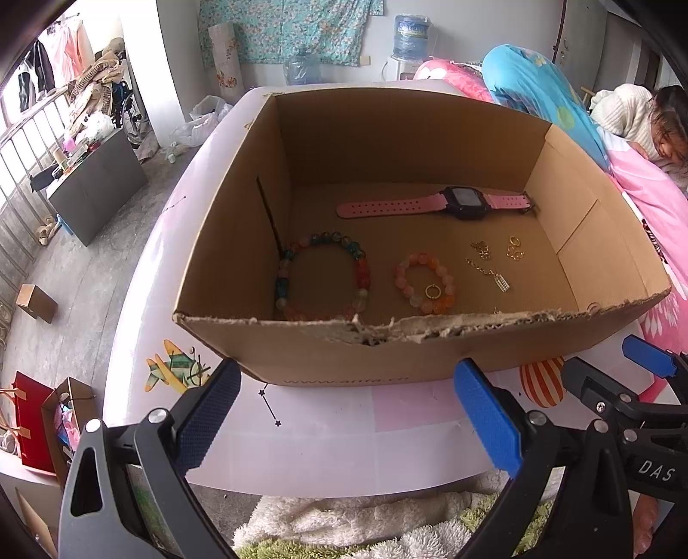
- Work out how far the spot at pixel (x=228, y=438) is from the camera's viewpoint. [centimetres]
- 15 cm
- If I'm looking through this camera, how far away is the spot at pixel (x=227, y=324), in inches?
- 3 in
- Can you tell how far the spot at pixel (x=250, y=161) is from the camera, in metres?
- 0.14 m
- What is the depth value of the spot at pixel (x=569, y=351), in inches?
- 6 in
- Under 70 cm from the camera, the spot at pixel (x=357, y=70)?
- no
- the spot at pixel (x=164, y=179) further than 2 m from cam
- no
